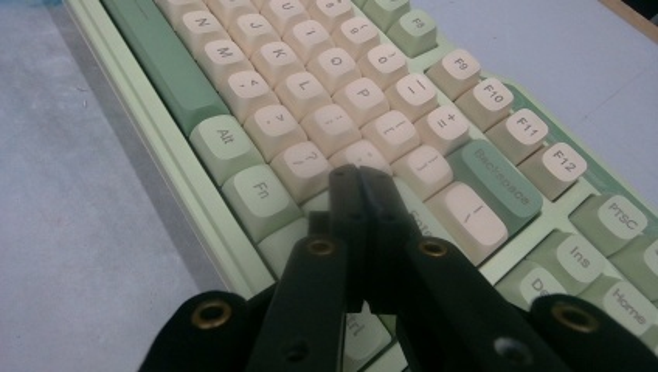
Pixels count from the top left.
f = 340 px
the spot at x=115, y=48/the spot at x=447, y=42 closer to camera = the spot at x=115, y=48
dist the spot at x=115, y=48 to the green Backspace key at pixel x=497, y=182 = 154 millimeters
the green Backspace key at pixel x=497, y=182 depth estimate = 121 millimeters
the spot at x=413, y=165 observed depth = 121 millimeters
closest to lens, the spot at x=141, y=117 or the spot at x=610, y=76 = the spot at x=141, y=117
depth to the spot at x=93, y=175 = 126 millimeters
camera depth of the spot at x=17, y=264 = 107 millimeters
